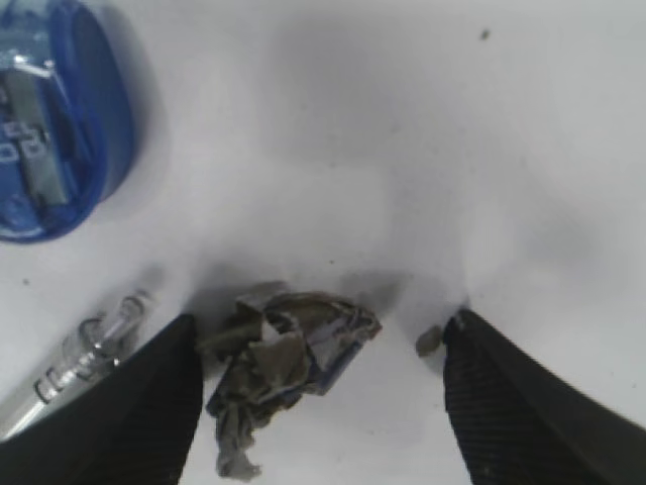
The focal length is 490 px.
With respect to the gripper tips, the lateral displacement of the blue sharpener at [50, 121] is 4.3 centimeters left.
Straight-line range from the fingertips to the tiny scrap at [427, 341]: 2.6 centimeters.
